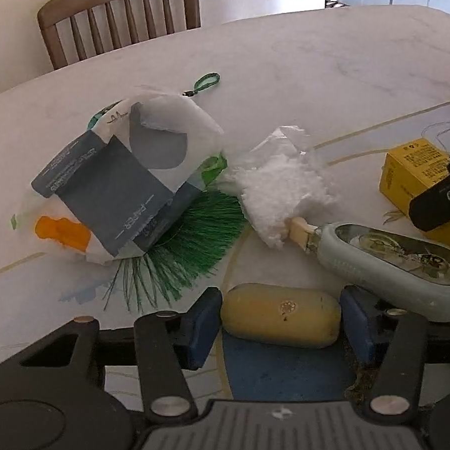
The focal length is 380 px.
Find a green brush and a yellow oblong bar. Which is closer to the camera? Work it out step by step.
Green brush: pixel (190, 246), depth ~ 19.8 cm
Yellow oblong bar: pixel (280, 321), depth ~ 15.2 cm
Depths: 15.2 < 19.8
Closer to the camera: yellow oblong bar
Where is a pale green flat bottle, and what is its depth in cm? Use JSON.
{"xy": [399, 266], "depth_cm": 15.6}
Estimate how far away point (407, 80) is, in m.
0.338
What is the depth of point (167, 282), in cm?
18.2
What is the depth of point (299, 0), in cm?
119.9
